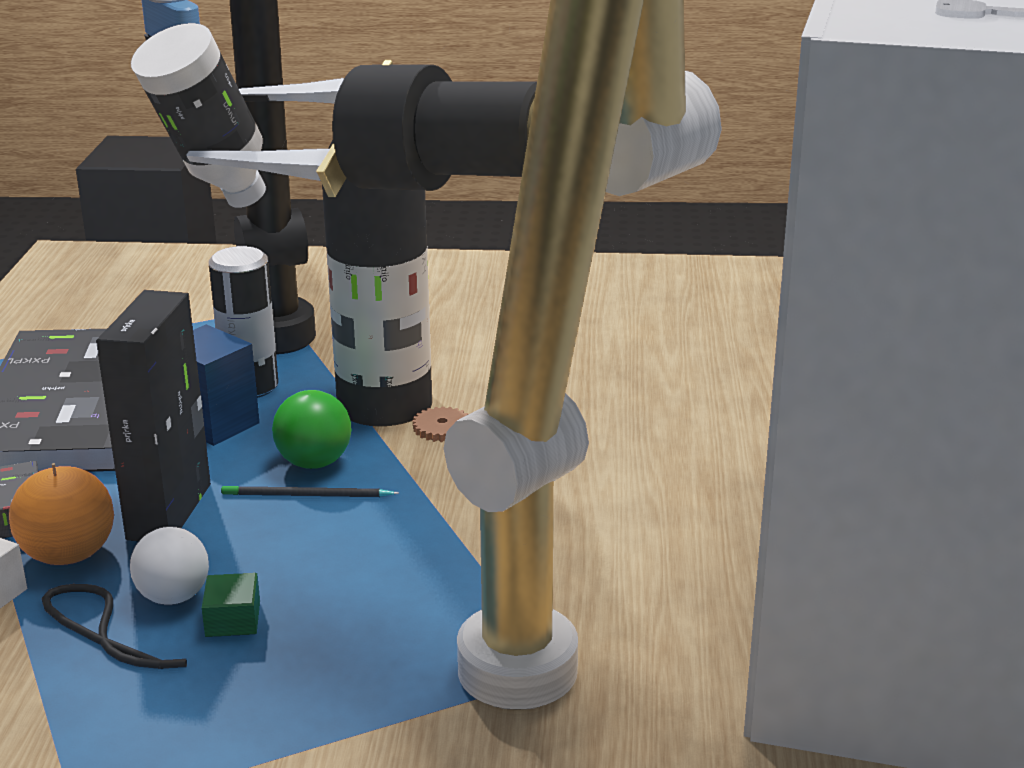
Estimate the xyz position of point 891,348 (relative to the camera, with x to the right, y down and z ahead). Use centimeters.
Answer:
(21.0, -2.0, 84.6)

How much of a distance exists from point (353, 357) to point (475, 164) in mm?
408

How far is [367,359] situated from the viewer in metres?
1.34

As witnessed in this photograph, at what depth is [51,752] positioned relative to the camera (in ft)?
3.25

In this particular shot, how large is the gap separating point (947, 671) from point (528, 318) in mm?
336

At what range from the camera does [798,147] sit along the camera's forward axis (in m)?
0.81

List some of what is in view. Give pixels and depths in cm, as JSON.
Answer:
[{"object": "can", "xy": [246, 307], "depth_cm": 137.0}]

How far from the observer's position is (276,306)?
1.49m

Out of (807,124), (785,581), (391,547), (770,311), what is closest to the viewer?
(807,124)

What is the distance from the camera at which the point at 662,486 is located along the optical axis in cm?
127.6

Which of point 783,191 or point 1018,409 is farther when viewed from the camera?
point 783,191

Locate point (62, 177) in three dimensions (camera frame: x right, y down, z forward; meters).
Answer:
(-1.141, -0.524, 3.873)

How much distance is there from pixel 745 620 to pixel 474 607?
0.20 metres

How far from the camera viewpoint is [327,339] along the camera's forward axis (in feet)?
5.01

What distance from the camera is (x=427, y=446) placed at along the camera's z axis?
1.34 m

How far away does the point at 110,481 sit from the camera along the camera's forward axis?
50.71 inches

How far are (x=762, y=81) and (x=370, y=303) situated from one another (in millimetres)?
2572

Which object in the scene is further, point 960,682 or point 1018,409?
point 960,682
